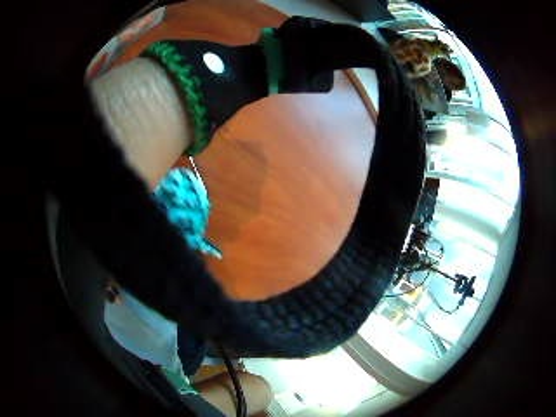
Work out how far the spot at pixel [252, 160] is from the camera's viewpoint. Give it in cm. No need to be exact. 15 cm
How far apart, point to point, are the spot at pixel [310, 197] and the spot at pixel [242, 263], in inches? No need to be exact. 6 in
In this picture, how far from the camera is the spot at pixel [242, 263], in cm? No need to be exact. 18 cm
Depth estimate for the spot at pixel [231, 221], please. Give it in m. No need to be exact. 0.16 m
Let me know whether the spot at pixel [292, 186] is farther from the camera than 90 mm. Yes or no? yes
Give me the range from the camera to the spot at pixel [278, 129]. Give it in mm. 155 mm
